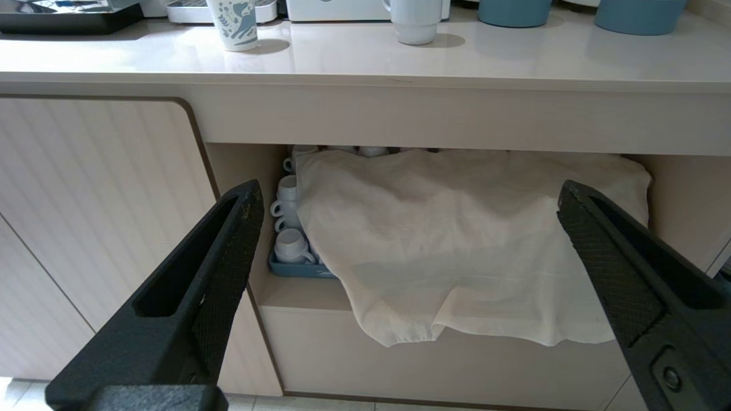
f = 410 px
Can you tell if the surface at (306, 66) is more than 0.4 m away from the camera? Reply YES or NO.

YES

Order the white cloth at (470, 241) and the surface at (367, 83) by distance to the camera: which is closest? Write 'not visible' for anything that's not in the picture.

surface at (367, 83)

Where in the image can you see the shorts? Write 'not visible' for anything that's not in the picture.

not visible

